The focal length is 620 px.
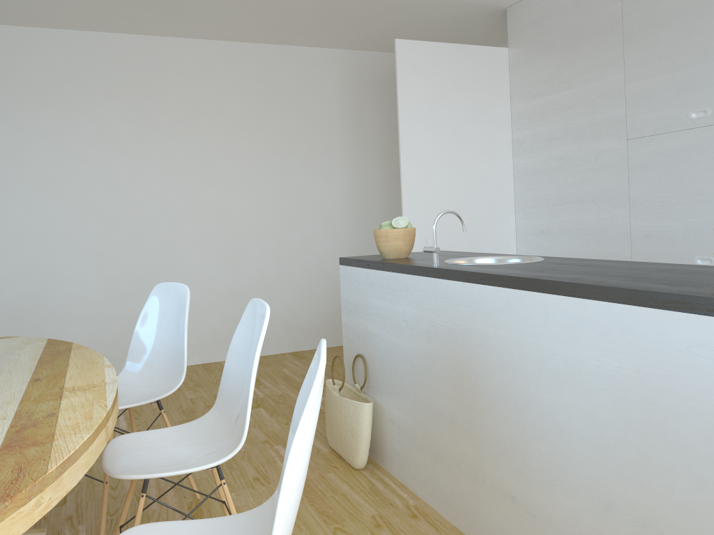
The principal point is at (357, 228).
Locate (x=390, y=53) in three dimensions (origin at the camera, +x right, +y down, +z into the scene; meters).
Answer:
(0.32, -1.66, 5.83)

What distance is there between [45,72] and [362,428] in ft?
12.2

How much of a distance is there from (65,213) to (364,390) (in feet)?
9.85

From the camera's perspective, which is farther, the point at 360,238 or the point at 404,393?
the point at 360,238

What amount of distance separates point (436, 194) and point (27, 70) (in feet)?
10.5

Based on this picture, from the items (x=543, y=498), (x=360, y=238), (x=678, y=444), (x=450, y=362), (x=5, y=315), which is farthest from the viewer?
(x=360, y=238)

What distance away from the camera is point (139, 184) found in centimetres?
495

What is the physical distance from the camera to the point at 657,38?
3475 millimetres

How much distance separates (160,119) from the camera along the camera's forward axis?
5.01m

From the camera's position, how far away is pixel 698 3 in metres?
3.24

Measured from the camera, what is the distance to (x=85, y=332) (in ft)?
15.7

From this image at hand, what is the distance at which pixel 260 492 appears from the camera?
263cm

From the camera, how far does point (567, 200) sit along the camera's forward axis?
420 cm

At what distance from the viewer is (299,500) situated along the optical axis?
1150 mm

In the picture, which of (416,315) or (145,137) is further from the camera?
(145,137)

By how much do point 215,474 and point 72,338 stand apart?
319cm

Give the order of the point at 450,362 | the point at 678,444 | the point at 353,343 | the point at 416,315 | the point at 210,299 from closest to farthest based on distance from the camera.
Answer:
the point at 678,444 → the point at 450,362 → the point at 416,315 → the point at 353,343 → the point at 210,299

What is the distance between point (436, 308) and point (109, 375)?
115 centimetres

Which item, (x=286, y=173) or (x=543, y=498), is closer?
(x=543, y=498)

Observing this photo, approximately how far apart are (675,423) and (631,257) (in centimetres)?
255

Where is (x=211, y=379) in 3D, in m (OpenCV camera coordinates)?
(-1.08, 1.12, 4.60)

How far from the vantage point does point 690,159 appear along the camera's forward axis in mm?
3321

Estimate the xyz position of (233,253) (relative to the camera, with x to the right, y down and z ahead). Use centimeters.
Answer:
(-105, 21, 524)
